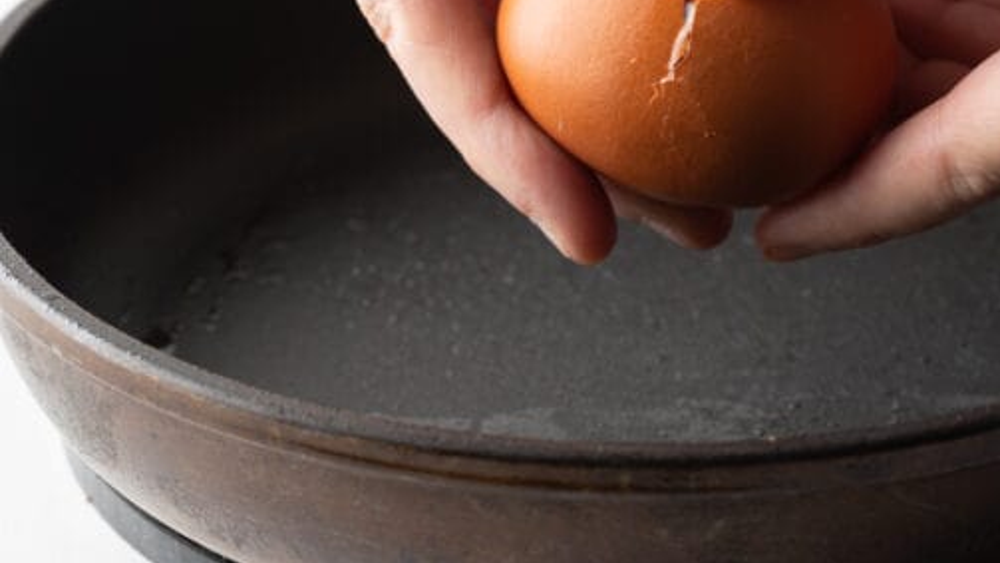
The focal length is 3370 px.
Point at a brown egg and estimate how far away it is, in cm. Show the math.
Position in the image: (696, 66)
Edge pixels: (498, 38), (891, 94)
Size in the image = √((891 − 498)² + (94 − 38)²) = 397 px
Real size ≈ 5.3 cm
Depth = focal length × real size ÷ size in the image = 3370 × 5.3 ÷ 397 = 45.0 cm
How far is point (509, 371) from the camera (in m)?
0.494
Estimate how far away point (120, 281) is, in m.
0.526
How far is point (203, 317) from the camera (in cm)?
51.4
